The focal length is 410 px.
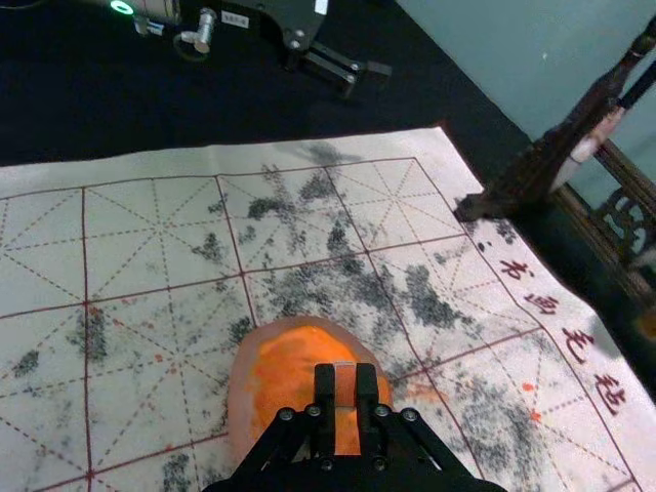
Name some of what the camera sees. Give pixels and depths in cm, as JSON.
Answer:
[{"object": "block", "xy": [346, 385], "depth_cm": 15.2}, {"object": "orange ink dish", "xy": [270, 381], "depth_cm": 22.9}]

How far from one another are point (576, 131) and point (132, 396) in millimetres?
339

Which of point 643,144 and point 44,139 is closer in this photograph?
point 44,139

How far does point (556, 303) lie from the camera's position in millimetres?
309

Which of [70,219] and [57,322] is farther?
[70,219]

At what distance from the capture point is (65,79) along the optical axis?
372 mm

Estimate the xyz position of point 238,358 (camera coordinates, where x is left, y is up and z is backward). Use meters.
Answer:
(0.051, -0.065, -0.234)

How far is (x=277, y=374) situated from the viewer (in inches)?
9.13

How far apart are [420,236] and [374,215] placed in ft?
0.14

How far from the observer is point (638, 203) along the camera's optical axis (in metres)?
0.26

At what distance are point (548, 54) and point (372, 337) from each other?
37.0cm

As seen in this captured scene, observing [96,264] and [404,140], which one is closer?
[96,264]

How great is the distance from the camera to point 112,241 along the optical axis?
0.28 metres

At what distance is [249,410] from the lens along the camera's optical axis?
0.706 feet

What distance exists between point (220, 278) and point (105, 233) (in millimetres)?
88

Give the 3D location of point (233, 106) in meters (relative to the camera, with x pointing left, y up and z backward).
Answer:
(0.091, 0.138, -0.396)

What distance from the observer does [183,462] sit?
0.21 meters

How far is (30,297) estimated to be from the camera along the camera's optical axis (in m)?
0.25
